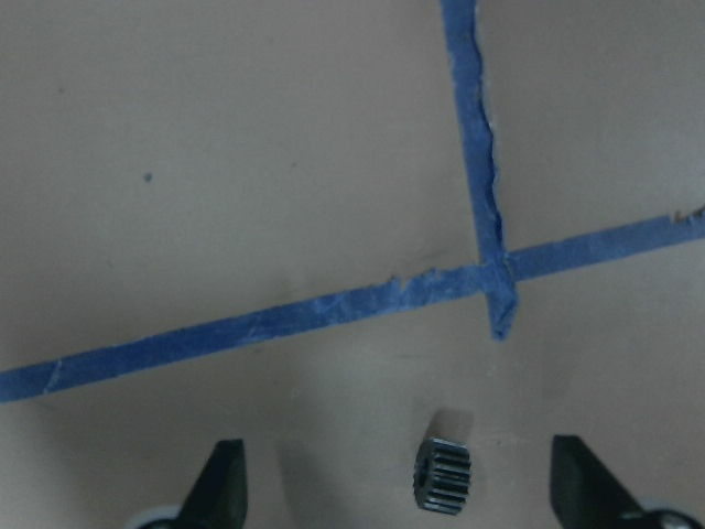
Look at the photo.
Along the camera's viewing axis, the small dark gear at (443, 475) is 6.3 in out.
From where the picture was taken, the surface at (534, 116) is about 5.8 in away.
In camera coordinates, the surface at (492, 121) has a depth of 5.8 in.
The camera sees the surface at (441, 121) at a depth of 5.7 in.
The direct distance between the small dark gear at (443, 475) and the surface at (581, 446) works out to 1.7 in.
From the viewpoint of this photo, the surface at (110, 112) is 5.5 in away.
